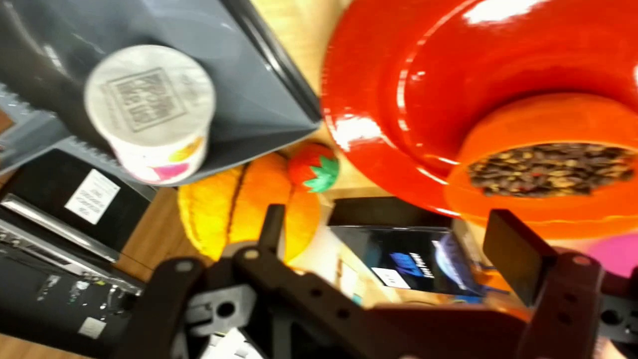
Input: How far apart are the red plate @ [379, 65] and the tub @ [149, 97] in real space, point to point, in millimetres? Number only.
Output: 153
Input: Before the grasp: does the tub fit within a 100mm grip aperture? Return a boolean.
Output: true
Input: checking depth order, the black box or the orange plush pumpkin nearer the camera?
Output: orange plush pumpkin
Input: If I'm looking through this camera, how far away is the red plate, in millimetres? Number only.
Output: 223
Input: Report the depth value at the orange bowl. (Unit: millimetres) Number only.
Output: 206
